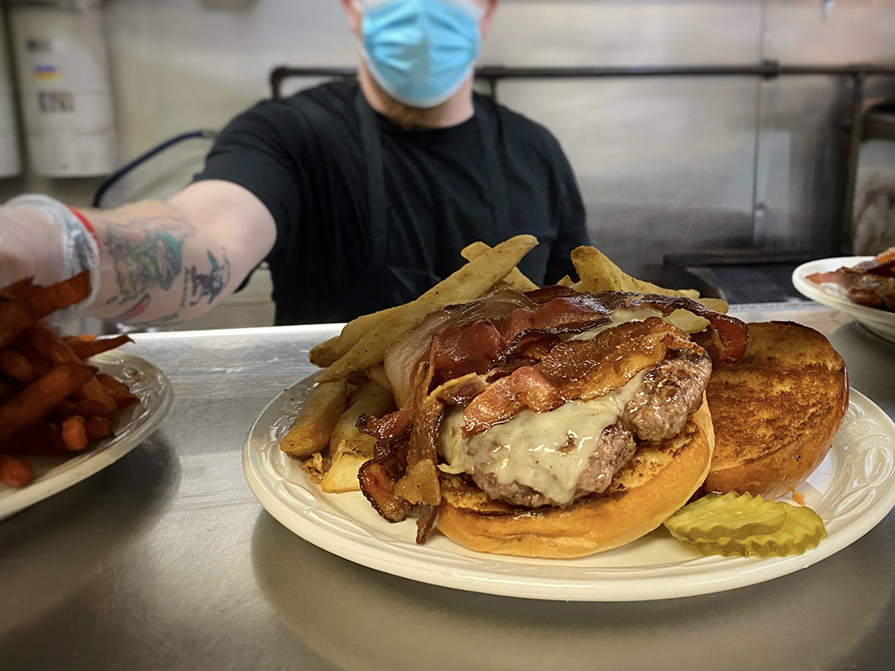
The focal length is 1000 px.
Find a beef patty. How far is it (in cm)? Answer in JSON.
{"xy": [624, 433], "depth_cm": 36.8}
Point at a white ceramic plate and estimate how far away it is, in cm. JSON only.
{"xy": [601, 574], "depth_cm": 34.9}
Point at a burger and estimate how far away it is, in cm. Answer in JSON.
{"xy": [549, 420], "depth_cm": 36.7}
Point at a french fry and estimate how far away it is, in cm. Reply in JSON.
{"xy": [428, 301], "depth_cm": 51.0}
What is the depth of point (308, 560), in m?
0.40
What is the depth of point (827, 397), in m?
0.43
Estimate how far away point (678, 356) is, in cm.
39.6
